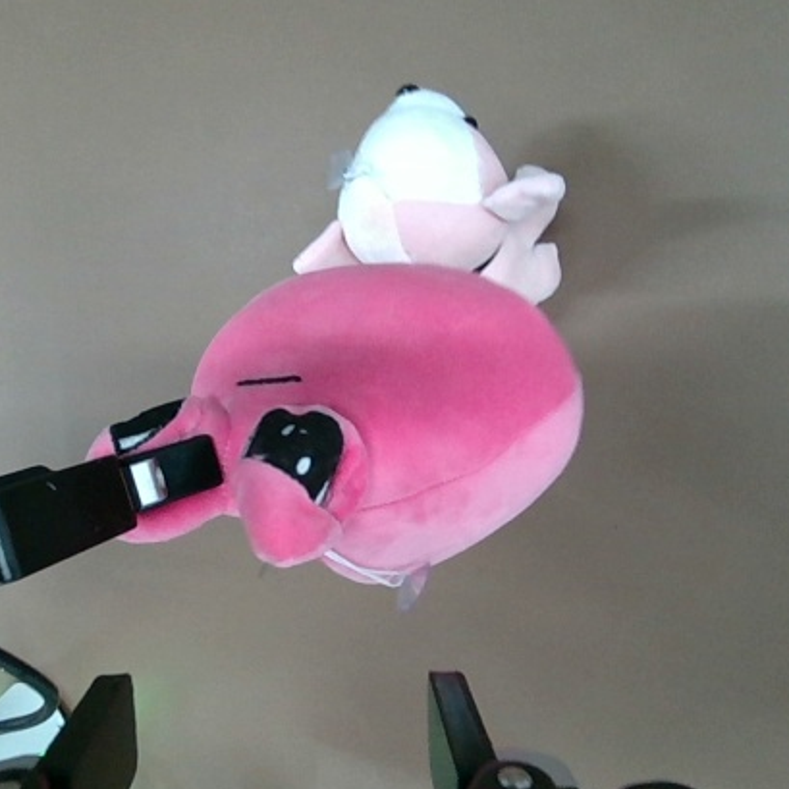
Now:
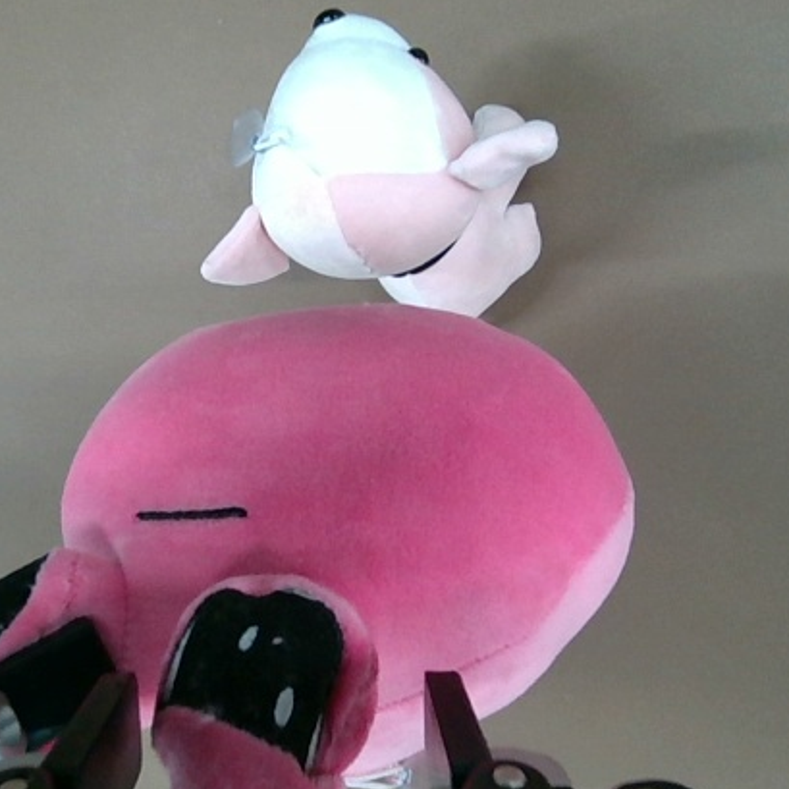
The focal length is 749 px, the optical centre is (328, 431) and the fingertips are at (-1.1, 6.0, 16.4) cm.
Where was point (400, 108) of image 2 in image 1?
[452, 156]
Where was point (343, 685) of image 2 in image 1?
[343, 465]
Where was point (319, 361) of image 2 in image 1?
[357, 292]
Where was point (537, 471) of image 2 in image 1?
[493, 366]
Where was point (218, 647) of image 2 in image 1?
[270, 432]
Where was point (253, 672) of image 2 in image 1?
[288, 445]
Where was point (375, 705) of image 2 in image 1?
[368, 493]
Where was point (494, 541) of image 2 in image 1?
[455, 404]
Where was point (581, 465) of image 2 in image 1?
[529, 368]
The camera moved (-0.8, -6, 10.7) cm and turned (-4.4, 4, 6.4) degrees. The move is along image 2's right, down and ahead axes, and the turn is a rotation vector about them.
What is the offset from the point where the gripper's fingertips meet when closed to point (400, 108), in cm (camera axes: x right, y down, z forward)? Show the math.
Match in image 1: (452, 156)
Lens distortion: small
With the camera's turn undone = (452, 156) rotated by (4.4, -4, -6.4) degrees = (367, 82)
Shift in x = 367 - 400 = -33 px
Pixels from centre = 367 - 328 = 39 px
Depth = (focal length * move right - pixels from centre * move ahead) / shift = (749 * (-0.8) - 39 * 10.7) / (-33) = (-599.2 - 417.3) / (-33) = -1016.5 / (-33) = 30.8 cm
Right of the camera = (x - centre x) * depth / focal length = (400 - 328) * 30.8 / 749 = 3.0 cm
Down from the camera = (y - centre y) * depth / focal length = (108 - 431) * 30.8 / 749 = -13.3 cm
Offset = (right, down, depth) - fingertips = (3.0, -13.3, 30.8) - (-1.1, 6.0, 16.4) = (4.1, -19.3, 14.4) cm
If I closed now, would that point be between the fingertips? no
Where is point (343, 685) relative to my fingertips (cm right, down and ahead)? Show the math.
Match in image 1: (343, 465)
Lens distortion: small
With the camera's turn undone = (343, 465) rotated by (4.4, -4, -6.4) degrees = (291, 409)
Shift in y = 409 - 685 = -276 px
Pixels from centre = 409 - 431 = -22 px
Depth = (focal length * move down - pixels from centre * move ahead) / shift = (749 * (-6) - (-22) * 10.7) / (-276) = (-4494 - (-235.4)) / (-276) = -4258.6 / (-276) = 15.4 cm
Right of the camera = (x - centre x) * depth / focal length = (343 - 328) * 15.4 / 749 = 0.3 cm
Down from the camera = (y - centre y) * depth / focal length = (685 - 431) * 15.4 / 749 = 5.2 cm
Offset = (right, down, depth) - fingertips = (0.3, 5.2, 15.4) - (-1.1, 6.0, 16.4) = (1.4, -0.8, -1.0) cm
If I closed now, would that point be between the fingertips? yes
